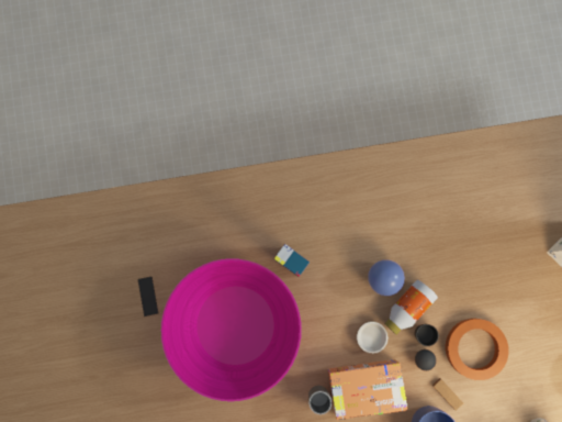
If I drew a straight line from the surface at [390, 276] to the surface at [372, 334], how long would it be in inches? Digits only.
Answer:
5.1
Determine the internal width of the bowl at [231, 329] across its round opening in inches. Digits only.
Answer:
9.5
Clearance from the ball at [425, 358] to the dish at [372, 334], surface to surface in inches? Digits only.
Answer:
2.3
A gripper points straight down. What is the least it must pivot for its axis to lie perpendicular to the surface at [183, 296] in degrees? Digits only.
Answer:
63
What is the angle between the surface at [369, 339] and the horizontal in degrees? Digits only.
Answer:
1
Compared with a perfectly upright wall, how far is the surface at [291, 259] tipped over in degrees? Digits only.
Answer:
89
